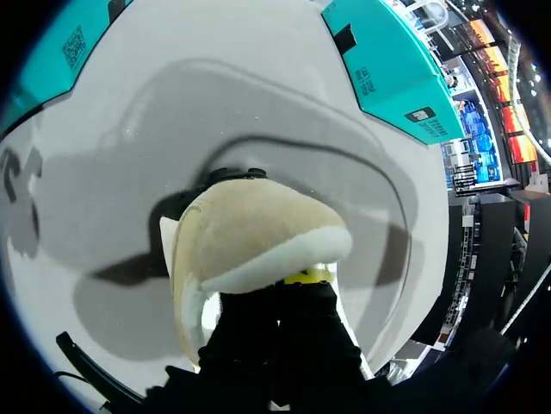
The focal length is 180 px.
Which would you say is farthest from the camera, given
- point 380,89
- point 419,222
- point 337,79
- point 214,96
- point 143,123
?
point 419,222

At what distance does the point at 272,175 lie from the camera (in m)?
0.169

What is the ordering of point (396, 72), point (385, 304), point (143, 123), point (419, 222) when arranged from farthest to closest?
point (419, 222)
point (385, 304)
point (396, 72)
point (143, 123)

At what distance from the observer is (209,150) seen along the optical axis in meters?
0.144

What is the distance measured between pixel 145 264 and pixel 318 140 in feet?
0.699

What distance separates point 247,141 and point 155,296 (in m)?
0.162

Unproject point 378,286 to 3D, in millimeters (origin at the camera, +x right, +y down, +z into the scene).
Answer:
(159, 141, 238)

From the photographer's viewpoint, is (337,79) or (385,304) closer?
(337,79)

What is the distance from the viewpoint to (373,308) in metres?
0.232

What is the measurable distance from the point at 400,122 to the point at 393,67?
13.0cm

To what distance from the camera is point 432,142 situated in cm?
36.9

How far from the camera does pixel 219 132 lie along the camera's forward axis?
0.149m

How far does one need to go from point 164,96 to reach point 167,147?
0.054 meters

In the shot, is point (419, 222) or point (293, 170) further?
point (419, 222)

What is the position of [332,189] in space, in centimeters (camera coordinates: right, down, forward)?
(6.0, -1.1, 20.1)

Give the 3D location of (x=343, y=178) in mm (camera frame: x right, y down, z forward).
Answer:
(76, -25, 211)

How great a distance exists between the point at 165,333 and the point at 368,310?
0.281 metres

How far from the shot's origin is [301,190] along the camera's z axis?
182mm

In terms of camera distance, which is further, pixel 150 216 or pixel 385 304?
pixel 385 304

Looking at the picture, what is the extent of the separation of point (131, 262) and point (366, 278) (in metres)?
0.279

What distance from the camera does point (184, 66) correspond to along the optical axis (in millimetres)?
133

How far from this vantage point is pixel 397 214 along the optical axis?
27.0cm

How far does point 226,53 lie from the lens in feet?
0.503
